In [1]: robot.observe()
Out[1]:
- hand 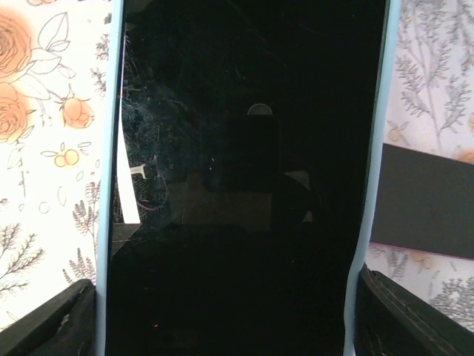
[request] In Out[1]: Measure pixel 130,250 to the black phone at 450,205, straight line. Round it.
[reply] ~9 inches
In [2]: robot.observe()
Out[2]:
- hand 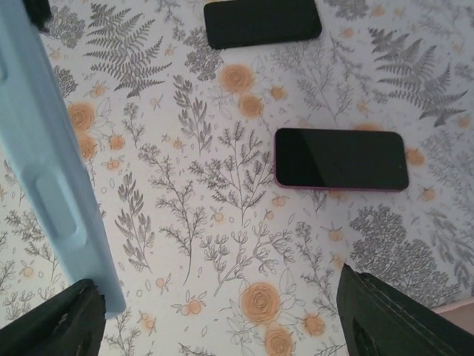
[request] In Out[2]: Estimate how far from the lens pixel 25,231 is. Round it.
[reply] ~13 inches
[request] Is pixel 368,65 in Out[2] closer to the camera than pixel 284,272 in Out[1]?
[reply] no
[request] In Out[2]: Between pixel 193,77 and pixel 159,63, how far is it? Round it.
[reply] ~2 inches
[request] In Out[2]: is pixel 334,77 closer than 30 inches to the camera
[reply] yes
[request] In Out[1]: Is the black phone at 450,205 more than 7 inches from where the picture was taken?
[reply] yes
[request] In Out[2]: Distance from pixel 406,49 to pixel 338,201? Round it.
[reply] ~9 inches
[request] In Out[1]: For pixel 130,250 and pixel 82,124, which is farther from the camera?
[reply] pixel 82,124
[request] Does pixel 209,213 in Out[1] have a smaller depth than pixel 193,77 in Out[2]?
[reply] yes
